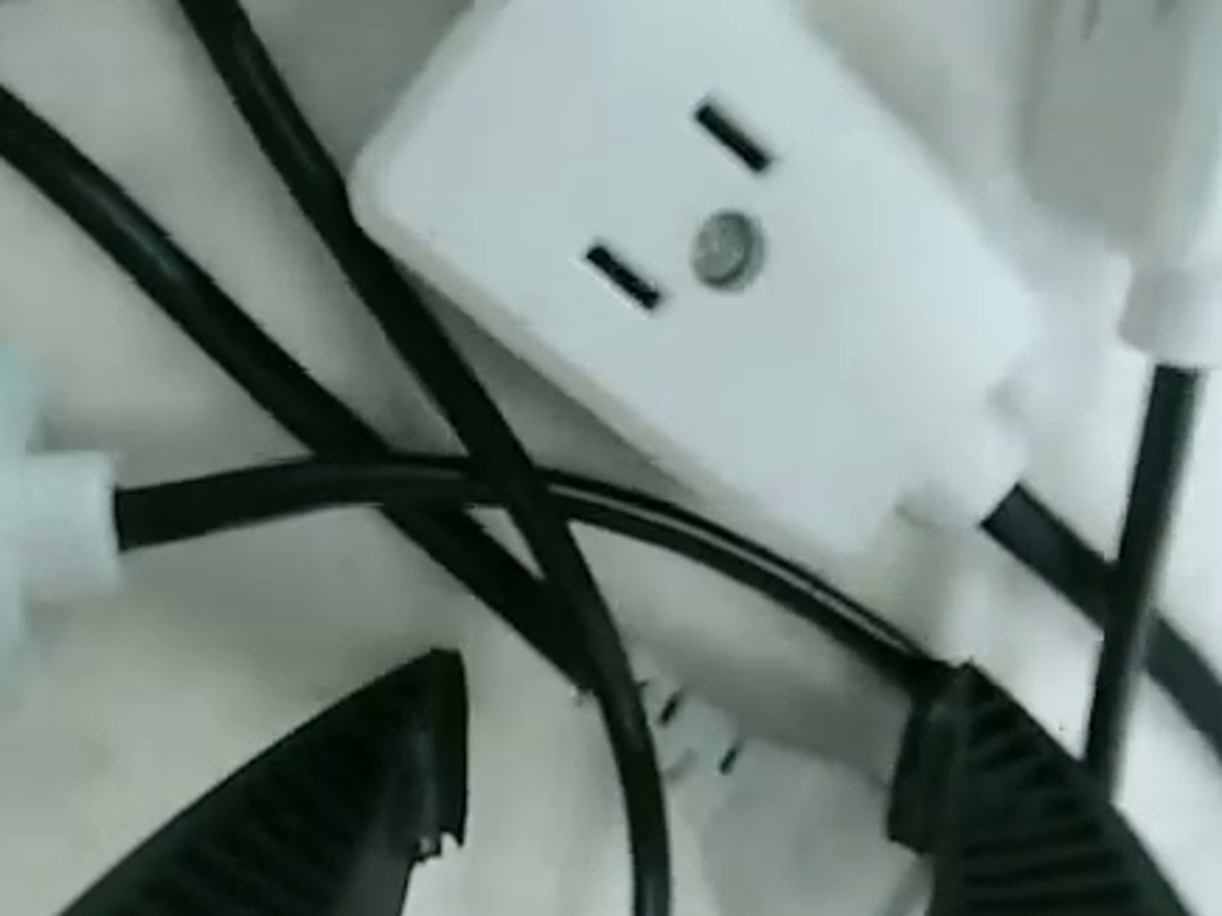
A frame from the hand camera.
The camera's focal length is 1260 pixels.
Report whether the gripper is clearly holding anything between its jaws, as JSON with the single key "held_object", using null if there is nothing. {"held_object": null}
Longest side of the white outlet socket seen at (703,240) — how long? In real life, the white outlet socket seen at (703,240) is about 5.3 cm long.
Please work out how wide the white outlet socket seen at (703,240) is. The true width of the white outlet socket seen at (703,240) is 2.9 cm.
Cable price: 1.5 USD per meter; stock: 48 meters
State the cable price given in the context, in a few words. 1.5 USD per meter
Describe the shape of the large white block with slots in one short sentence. It is a roughly rectangular block with rounded corners.
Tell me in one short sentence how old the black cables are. I can't tell the age of the cables from the photo.
